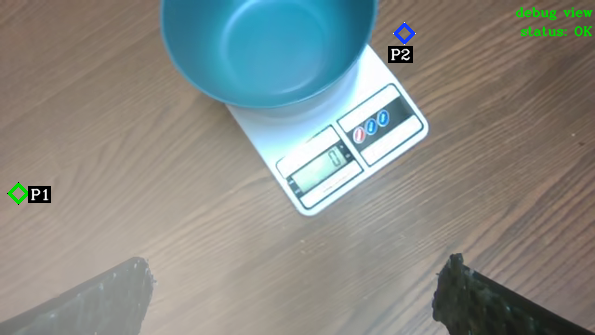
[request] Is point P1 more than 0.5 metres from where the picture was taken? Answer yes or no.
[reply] No
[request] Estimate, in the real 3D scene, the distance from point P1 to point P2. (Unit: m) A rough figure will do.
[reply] 0.46
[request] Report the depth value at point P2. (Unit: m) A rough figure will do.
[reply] 0.32
